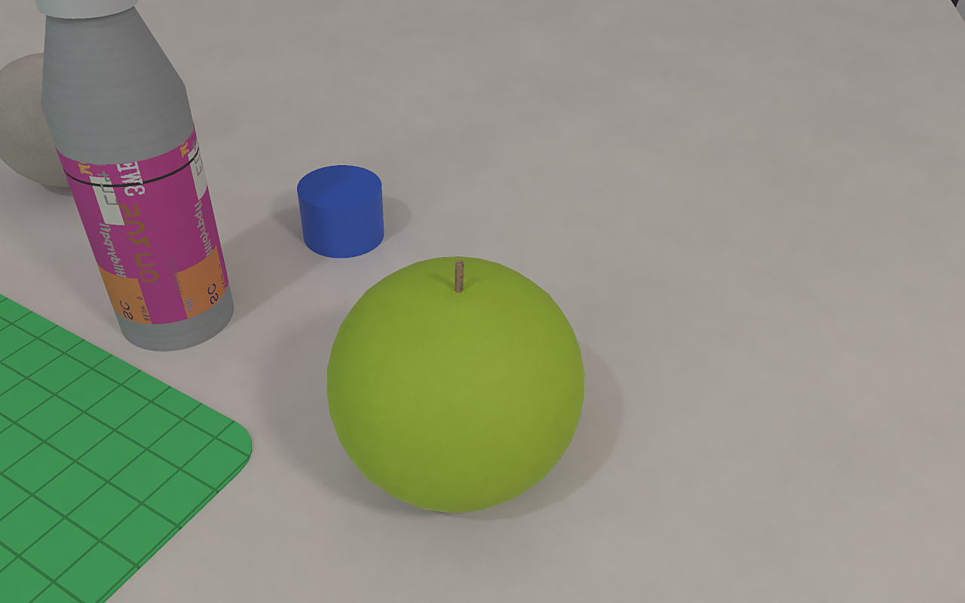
> Which of the surface at (721,455) and the cylinder seen at (341,211) is the camera farther from?
cylinder seen at (341,211)
> Find the real distance, not the image one, between the cylinder seen at (341,211) and the surface at (660,471). Give it in millimeters.
180
> Quick sanity check: the surface at (531,497) more than 500 mm out from the camera? (yes/no)
No.
> Would you say the surface at (660,471) lies more than 180 mm from where the camera is? (yes/no)
Yes.
